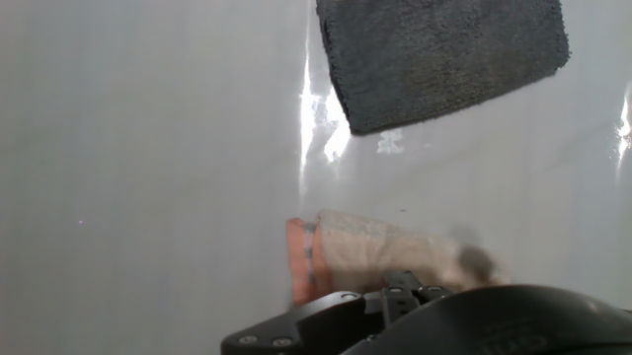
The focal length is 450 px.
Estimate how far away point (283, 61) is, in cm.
40.1
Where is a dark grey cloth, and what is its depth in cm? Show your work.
Position in the image: (429, 55)
Edge pixels: (330, 66), (561, 66)
Size in pixels = 561 - 330 = 231 px
True size ~ 19.4 cm
Depth = focal length * true size / size in pixels = 450 * 19.4 / 231 = 37.8 cm
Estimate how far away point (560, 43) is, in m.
0.366
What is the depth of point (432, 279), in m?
0.381
